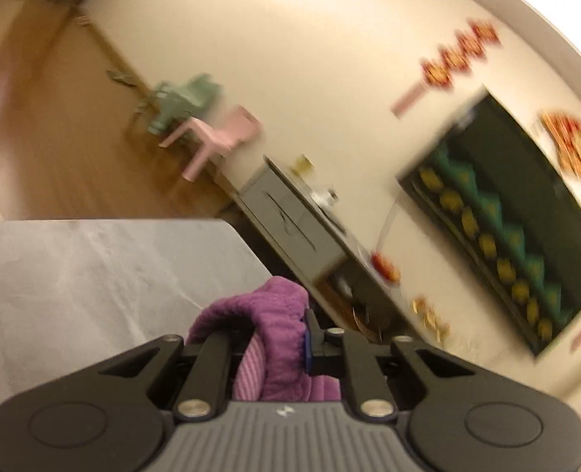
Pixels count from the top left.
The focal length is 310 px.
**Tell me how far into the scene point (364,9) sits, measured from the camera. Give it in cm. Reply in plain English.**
The camera sees point (364,9) at a depth of 162.8 cm.

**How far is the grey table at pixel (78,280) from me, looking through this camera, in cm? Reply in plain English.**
The grey table at pixel (78,280) sits 23.1 cm from the camera.

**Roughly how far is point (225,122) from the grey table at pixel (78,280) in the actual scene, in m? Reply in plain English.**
The distance separating point (225,122) and the grey table at pixel (78,280) is roughly 2.066 m.

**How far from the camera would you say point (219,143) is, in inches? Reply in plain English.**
Looking through the camera, point (219,143) is about 73.7 in away.

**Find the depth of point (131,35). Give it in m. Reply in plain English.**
Along the camera's viewing axis, point (131,35) is 2.521 m out.

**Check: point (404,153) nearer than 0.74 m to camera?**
no

